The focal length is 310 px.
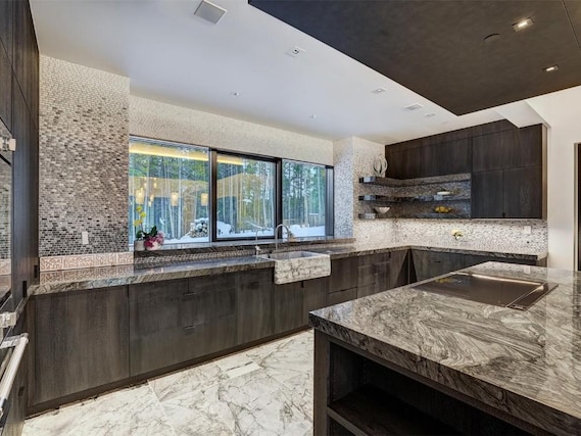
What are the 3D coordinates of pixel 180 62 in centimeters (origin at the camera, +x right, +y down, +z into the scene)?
(-91, -128, 252)

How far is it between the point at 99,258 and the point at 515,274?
131 inches

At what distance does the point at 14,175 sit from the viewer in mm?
1489

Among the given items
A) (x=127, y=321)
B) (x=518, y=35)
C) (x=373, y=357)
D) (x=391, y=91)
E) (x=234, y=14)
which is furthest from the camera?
(x=391, y=91)

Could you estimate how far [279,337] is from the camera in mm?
3316

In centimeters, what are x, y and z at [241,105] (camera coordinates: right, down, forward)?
(-57, -129, 352)

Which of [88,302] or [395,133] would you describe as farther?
[395,133]

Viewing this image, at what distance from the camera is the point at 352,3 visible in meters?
1.18

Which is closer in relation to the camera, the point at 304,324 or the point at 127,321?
the point at 127,321

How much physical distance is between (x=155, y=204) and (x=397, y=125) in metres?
3.42

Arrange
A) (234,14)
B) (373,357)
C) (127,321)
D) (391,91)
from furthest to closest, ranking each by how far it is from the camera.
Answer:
1. (391,91)
2. (127,321)
3. (234,14)
4. (373,357)

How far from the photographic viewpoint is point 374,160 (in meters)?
5.48

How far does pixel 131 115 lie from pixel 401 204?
15.0 feet

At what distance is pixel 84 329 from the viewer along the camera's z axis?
84.7 inches

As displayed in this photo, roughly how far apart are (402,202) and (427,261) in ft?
4.23

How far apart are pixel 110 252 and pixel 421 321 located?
2537mm

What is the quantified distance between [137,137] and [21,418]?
2.58m

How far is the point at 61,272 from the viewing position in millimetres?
2374

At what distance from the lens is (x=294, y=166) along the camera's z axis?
4.86m

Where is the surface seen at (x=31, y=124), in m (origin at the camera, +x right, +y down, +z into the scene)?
(-1.71, -0.62, 1.99)

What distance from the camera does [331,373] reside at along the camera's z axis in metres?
1.30

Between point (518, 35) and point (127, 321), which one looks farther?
point (127, 321)

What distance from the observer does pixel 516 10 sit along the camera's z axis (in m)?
1.21
